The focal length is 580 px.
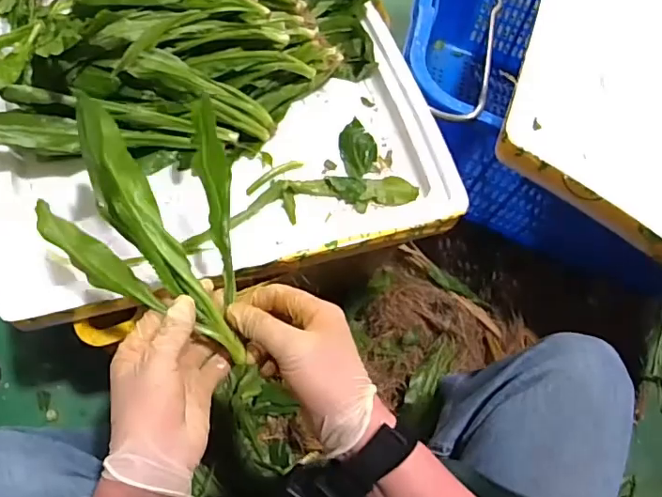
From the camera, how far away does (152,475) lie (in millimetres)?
325

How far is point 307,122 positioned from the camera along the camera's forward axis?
1.935 feet

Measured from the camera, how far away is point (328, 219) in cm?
55.3

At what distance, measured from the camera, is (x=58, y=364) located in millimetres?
786

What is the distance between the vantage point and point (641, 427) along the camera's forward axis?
87.7 cm

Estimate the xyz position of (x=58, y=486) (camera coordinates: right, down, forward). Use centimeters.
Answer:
(-18.8, 17.0, 35.2)

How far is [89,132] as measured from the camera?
0.383 metres

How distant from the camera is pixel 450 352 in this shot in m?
0.749

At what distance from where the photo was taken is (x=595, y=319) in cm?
90.6

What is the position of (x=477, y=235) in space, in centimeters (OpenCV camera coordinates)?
(23.7, -2.4, 90.8)

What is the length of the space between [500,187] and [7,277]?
623 millimetres

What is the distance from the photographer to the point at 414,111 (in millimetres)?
578

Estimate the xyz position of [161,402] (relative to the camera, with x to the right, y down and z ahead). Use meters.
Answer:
(-0.105, 0.097, 0.345)
